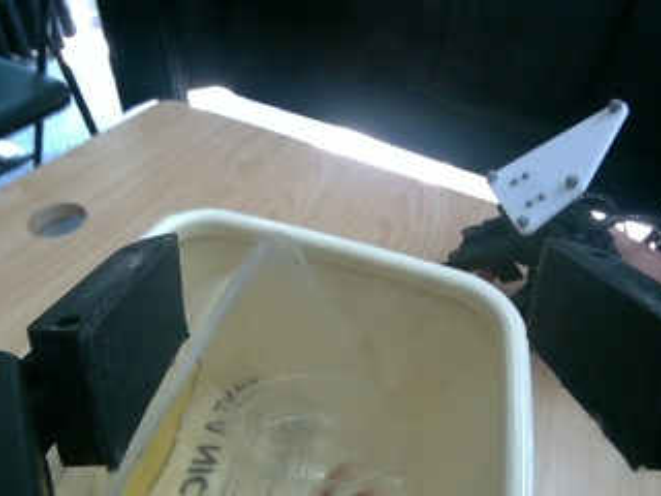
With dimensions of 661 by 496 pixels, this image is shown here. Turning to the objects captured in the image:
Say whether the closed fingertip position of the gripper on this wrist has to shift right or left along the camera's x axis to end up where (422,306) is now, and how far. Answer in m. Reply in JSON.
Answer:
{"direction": "right", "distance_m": 0.034}

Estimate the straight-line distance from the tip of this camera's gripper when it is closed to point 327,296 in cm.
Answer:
9.8

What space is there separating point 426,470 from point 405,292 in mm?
104

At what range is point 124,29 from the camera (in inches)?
49.49

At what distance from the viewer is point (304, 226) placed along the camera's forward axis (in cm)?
42.1

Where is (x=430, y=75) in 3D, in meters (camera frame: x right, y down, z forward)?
(0.263, -0.455, 1.188)

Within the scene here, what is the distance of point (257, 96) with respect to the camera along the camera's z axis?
1.519 meters

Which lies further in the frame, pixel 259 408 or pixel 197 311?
pixel 259 408

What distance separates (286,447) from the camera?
26.0cm

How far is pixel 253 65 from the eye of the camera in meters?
1.460

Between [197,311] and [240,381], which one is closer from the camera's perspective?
[197,311]

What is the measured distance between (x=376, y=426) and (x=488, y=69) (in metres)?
1.071

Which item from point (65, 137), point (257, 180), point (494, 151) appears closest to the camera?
point (257, 180)

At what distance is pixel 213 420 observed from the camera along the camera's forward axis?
26.3cm

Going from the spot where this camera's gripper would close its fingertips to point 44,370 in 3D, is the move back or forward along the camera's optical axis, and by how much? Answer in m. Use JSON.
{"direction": "back", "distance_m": 0.052}

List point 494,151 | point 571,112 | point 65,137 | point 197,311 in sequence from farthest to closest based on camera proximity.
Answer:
point 65,137, point 494,151, point 571,112, point 197,311

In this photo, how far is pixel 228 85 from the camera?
1.562 m

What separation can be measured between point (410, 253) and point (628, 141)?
3.006 feet

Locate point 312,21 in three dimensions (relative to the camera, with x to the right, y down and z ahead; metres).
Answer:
(-0.051, -0.647, 1.278)

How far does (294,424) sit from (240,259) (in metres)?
0.116

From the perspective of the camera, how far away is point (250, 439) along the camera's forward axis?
26.1 centimetres

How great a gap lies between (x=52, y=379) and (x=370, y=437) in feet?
0.742

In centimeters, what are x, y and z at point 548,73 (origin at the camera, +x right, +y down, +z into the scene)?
(50.5, -40.5, 105.1)

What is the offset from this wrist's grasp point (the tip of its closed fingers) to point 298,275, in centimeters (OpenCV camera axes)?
(-2.1, 0.5, 9.5)

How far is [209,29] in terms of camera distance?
1.420 meters

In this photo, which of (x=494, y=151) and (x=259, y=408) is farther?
(x=494, y=151)

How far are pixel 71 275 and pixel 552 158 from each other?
0.358m
